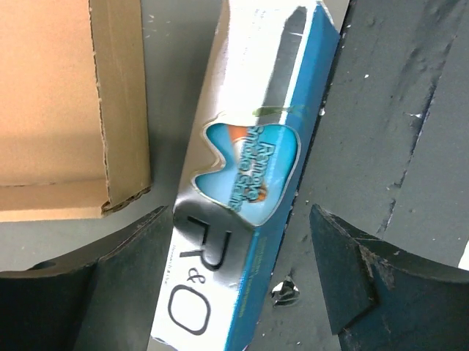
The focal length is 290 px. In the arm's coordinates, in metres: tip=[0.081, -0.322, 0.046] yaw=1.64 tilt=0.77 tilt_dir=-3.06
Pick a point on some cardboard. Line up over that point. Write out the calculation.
Cardboard: pixel (74, 131)
Where the gripper would land: (240, 212)
Error right in the picture ≈ -0.103 m
Error up in the picture ≈ 0.044 m
Picture right, in the arm's axes = (cos(yaw), sin(yaw)) = (cos(1.64), sin(1.64)) = (-0.069, 0.998)
Picture up, in the arm's axes = (-sin(yaw), cos(yaw)) = (-0.998, -0.069)
Move = error right · picture right + error up · picture up = -0.103 · (-0.069, 0.998) + 0.044 · (-0.998, -0.069) = (-0.037, -0.106) m
Goal = tip + move = (0.081, -0.322) + (-0.037, -0.106) = (0.044, -0.428) m
Distance to move = √((-0.037)² + (-0.106)²) = 0.112 m
Lined up to begin with (within 0.02 m)? 0.112 ≥ 0.02, so no
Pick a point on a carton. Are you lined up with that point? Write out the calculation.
Carton: pixel (274, 47)
Where the gripper would land: (240, 212)
Error right in the picture ≈ 0.016 m
Error up in the picture ≈ 0.077 m
Picture right, in the arm's axes = (cos(yaw), sin(yaw)) = (cos(1.64), sin(1.64)) = (-0.069, 0.998)
Picture up, in the arm's axes = (-sin(yaw), cos(yaw)) = (-0.998, -0.069)
Move = error right · picture right + error up · picture up = 0.016 · (-0.069, 0.998) + 0.077 · (-0.998, -0.069) = (-0.078, 0.011) m
Goal = tip + move = (0.081, -0.322) + (-0.078, 0.011) = (0.003, -0.311) m
Distance to move = √((-0.078)² + 0.011²) = 0.079 m
Lined up (within 0.02 m)? 0.079 ≥ 0.02, so no
